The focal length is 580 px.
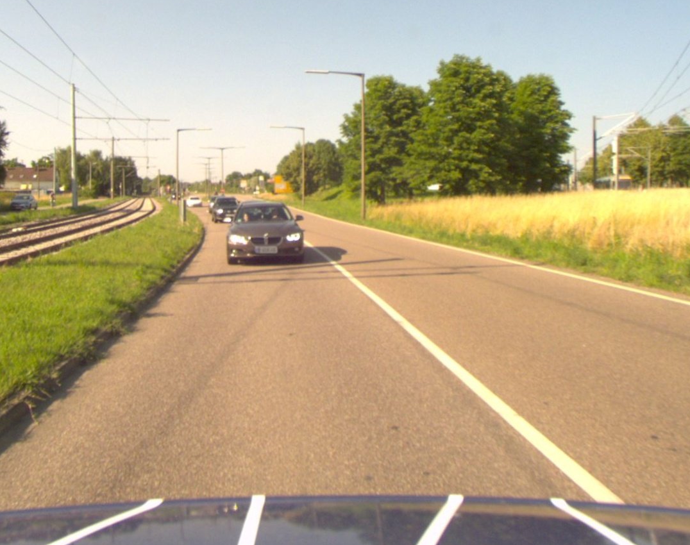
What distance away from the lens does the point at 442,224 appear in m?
24.0

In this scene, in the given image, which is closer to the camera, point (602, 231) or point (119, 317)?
point (119, 317)

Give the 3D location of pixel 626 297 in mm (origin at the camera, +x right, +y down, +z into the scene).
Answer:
(3873, 304, 9084)

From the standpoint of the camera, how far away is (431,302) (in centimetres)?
875

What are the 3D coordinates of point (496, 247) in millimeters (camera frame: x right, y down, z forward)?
(3718, -720, 15798)

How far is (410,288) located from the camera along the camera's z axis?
32.7 ft

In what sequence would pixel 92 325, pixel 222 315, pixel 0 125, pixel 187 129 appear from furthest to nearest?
pixel 187 129 → pixel 0 125 → pixel 222 315 → pixel 92 325

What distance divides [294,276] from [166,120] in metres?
37.8

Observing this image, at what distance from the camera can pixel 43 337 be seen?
5.77 metres

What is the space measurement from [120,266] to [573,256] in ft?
28.8

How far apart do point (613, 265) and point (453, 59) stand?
32774mm

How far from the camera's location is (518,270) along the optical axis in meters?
12.1

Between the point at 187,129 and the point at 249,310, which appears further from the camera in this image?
the point at 187,129

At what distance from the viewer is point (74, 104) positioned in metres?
42.2

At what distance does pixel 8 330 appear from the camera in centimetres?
584

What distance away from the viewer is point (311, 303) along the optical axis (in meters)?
8.82

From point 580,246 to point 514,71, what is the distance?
141 ft

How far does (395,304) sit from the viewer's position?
859 centimetres

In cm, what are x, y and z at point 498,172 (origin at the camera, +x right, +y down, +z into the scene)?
(1002, -695, 4111)

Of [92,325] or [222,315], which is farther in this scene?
[222,315]

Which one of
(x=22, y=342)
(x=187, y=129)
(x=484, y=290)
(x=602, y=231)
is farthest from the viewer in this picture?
(x=187, y=129)

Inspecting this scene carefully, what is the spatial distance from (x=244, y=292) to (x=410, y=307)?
3.45 meters

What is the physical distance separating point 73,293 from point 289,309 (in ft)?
10.2
